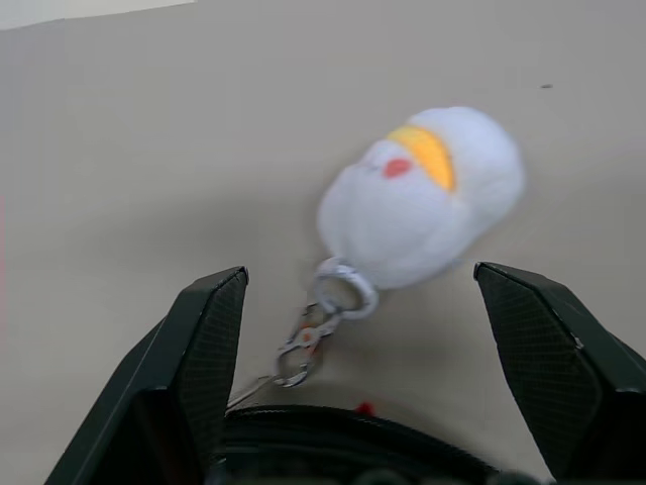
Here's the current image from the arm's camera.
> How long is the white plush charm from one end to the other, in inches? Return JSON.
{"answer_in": 2.7}
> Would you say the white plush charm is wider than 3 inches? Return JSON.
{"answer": false}
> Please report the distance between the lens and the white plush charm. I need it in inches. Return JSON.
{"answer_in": 4.7}
